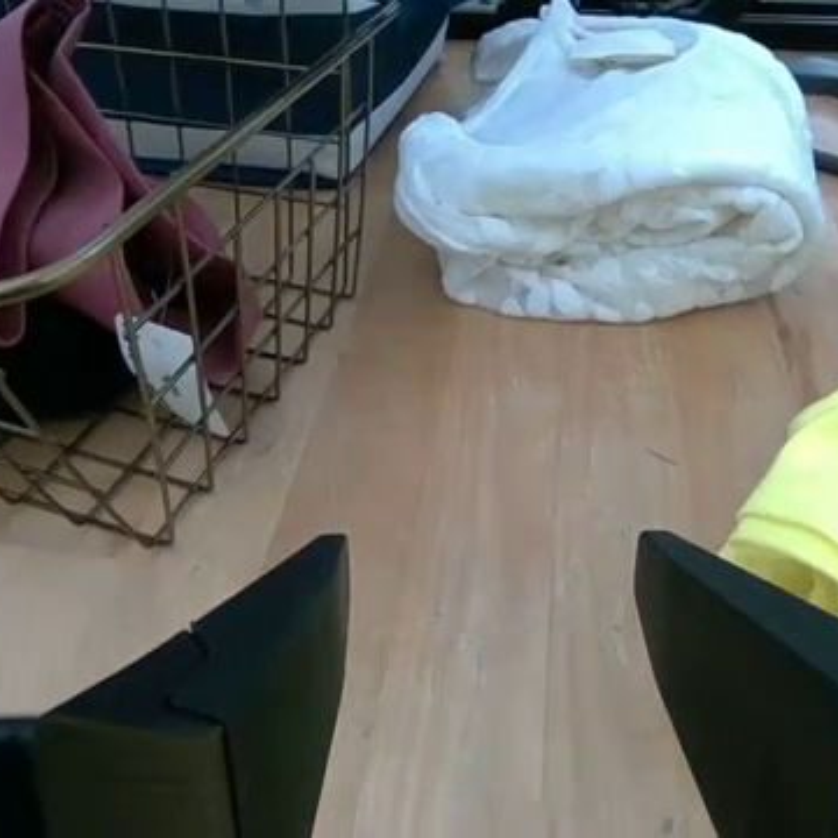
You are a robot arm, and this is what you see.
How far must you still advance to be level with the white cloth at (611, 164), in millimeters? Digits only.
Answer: 212
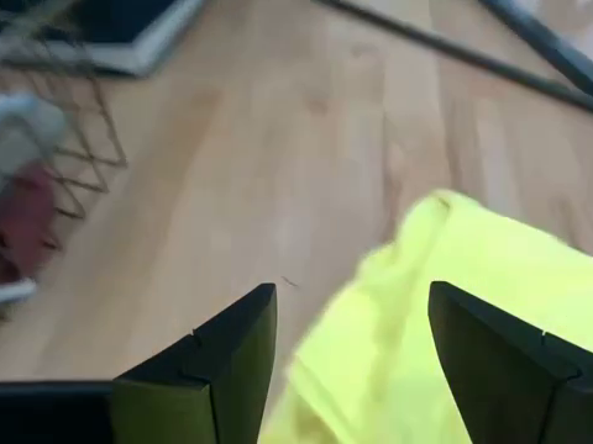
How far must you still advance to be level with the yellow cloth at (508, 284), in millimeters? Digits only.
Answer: 60
